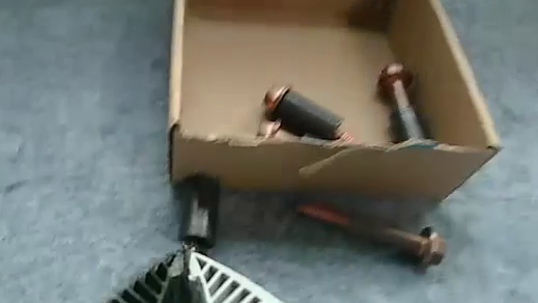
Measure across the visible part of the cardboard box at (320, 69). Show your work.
Real size ≈ 15.8 cm
Edges: (172, 61), (473, 78)
Size in the image = sqrt((473 - 172)^2 + (78 - 61)^2) = 301 px
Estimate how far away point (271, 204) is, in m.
0.247
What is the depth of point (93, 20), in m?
0.317
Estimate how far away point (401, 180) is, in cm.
23.2
